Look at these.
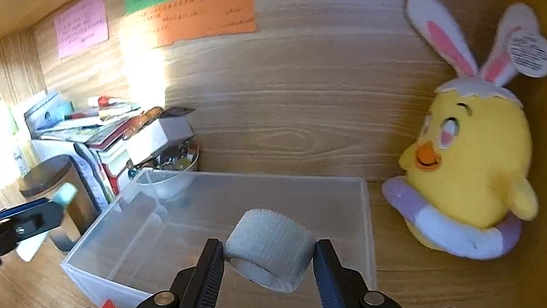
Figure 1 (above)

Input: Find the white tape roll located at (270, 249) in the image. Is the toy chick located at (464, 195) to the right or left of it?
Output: right
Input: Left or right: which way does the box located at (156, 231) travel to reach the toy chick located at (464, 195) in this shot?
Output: right
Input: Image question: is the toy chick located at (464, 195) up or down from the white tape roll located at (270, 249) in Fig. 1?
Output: up
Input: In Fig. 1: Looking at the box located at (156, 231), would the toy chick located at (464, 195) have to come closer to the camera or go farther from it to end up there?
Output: farther
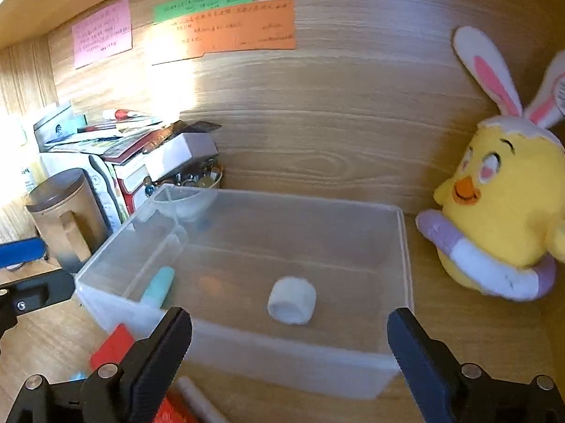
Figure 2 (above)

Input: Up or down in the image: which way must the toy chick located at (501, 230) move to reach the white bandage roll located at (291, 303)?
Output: down
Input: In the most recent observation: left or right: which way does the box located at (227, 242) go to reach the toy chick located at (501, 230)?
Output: right
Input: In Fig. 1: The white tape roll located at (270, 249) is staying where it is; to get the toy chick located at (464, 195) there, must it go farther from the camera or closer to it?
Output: closer
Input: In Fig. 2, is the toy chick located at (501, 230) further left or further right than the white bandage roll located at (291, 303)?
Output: right
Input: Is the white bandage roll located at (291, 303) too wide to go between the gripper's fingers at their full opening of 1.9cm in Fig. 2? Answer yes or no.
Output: yes
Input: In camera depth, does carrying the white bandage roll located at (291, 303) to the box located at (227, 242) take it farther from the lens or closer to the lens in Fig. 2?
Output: farther
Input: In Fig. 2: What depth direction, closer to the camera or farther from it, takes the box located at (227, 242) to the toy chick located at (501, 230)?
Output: closer
